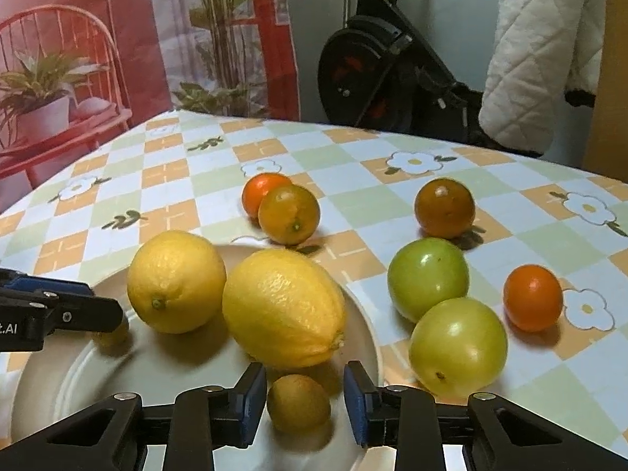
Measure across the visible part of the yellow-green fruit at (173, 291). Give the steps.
True size: about 5.6 cm
Edges: (164, 333), (186, 232)
Size in pixels = sqrt((186 - 164)^2 + (333 - 232)^2) = 103 px
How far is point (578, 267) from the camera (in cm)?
24.0
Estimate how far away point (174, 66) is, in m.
0.883
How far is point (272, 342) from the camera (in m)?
0.173
